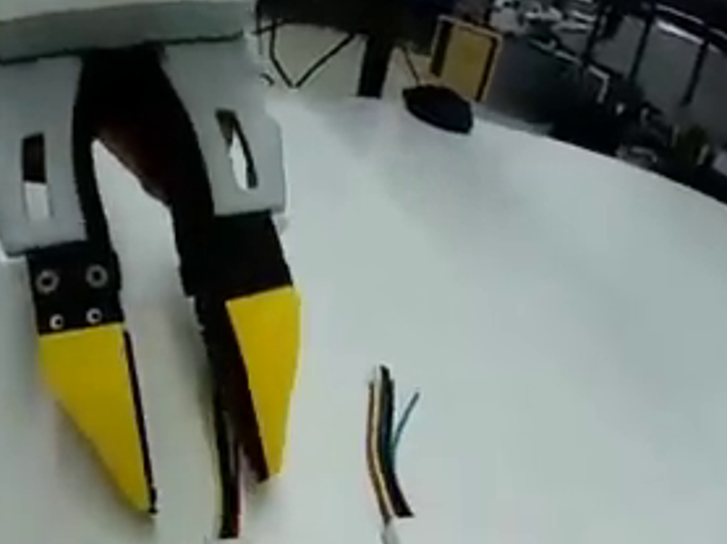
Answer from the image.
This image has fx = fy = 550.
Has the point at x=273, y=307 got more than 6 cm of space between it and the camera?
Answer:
Yes.
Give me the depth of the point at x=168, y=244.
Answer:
25.6 cm.
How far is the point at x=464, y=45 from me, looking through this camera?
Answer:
466.8 cm.
